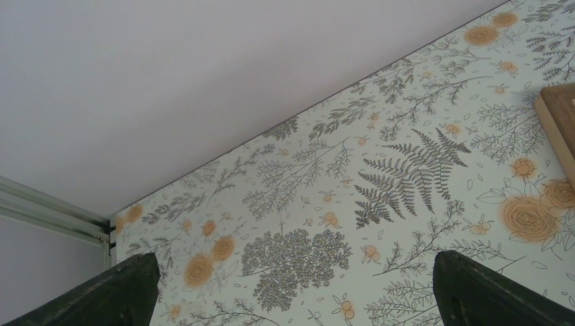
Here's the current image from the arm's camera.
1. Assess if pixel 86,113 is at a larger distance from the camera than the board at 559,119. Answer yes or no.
Yes
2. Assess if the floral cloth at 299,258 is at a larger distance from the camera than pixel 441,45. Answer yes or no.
No
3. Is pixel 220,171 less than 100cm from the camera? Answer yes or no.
Yes
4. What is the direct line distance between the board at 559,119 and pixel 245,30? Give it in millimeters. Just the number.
345
